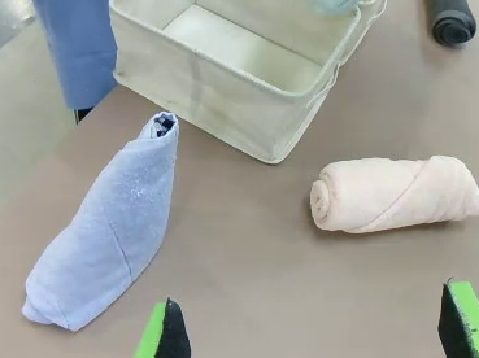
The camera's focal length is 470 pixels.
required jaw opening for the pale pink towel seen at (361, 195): 3.3 inches
